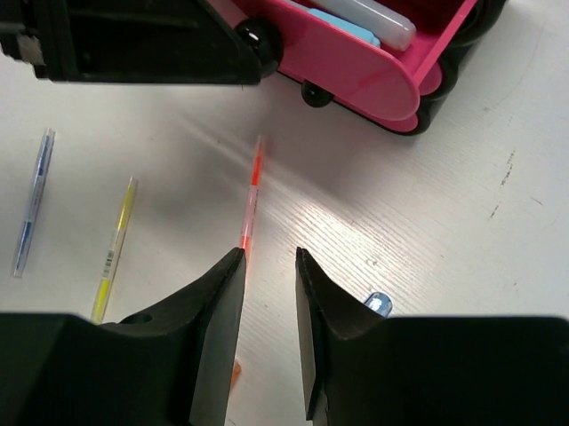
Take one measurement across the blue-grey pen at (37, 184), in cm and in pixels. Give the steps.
True span ≈ 15.5 cm
Endpoints: (16, 276), (50, 129)
Apparent span = √((50 - 16)² + (276 - 129)²) = 151 px
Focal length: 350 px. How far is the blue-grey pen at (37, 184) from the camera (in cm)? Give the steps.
Distance from the camera = focal length · true span / apparent span = 350 · 15.5 / 151 = 35.9 cm
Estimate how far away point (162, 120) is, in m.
0.36
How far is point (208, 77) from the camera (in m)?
0.16
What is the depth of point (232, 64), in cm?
16.0
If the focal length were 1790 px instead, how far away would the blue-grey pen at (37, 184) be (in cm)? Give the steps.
Distance from the camera = focal length · true span / apparent span = 1790 · 15.5 / 151 = 183.7 cm
